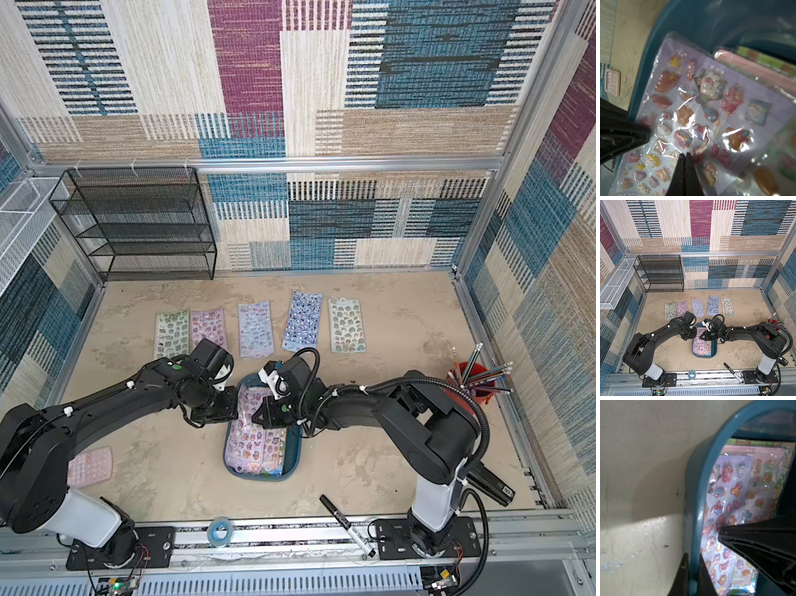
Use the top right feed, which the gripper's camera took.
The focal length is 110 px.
The gap from the gripper tips to the top sheet at pixel 716,102 is around 54mm.
